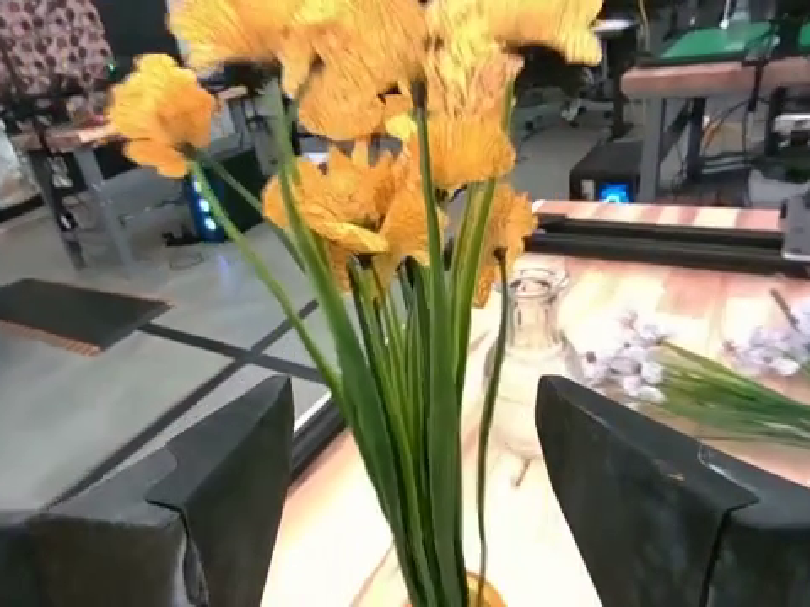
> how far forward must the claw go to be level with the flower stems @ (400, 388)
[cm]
2.9
